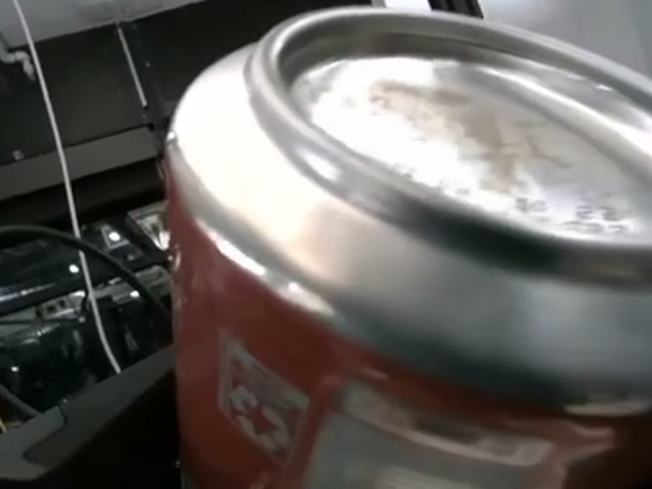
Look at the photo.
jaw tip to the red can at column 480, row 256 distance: 60 mm
